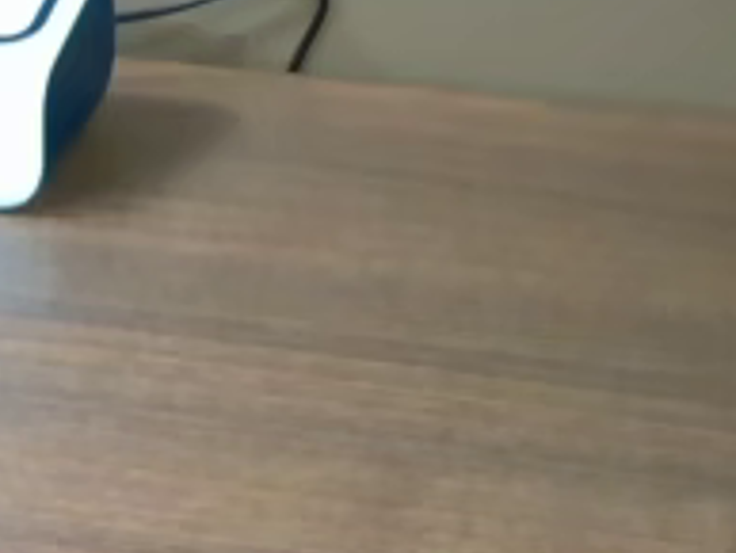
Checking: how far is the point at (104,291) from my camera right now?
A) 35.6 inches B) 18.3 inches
B
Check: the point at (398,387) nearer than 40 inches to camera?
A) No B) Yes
B
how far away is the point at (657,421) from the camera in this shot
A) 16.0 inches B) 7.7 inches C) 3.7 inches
A
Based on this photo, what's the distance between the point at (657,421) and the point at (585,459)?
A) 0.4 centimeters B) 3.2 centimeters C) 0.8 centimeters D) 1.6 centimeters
B
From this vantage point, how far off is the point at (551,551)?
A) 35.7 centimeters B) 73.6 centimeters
A
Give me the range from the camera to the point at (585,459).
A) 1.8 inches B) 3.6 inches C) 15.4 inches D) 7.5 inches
C
